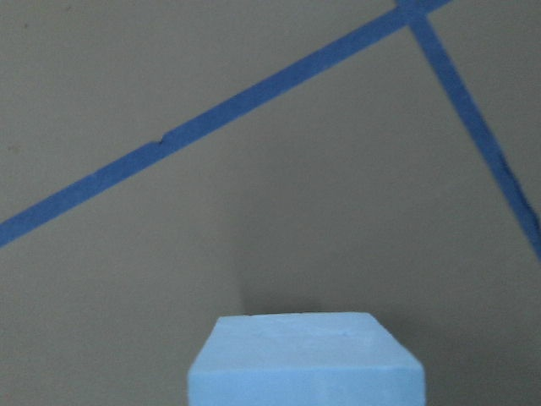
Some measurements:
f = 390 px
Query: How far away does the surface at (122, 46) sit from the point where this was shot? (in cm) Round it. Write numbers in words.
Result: Nineteen centimetres.
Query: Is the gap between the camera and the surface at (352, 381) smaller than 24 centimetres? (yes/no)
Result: Yes.
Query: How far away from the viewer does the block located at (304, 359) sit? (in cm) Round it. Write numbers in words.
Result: Eleven centimetres.
